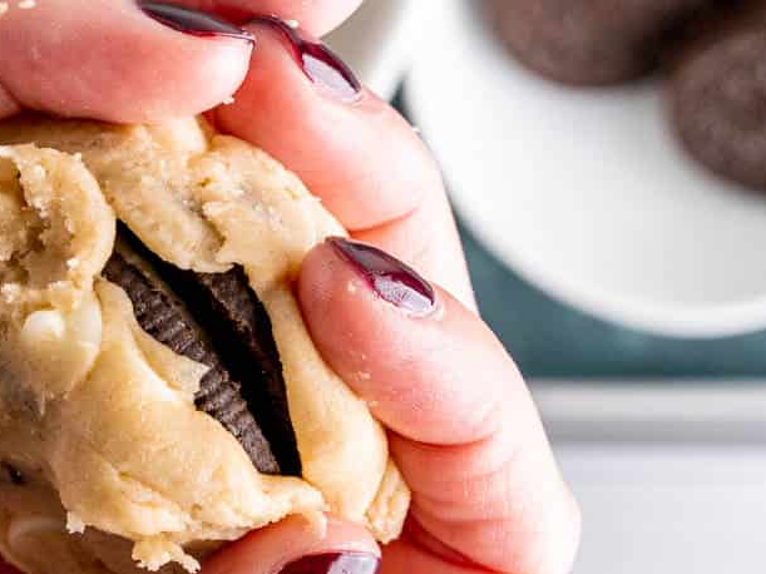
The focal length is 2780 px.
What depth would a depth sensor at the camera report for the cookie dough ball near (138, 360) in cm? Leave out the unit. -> 32.4
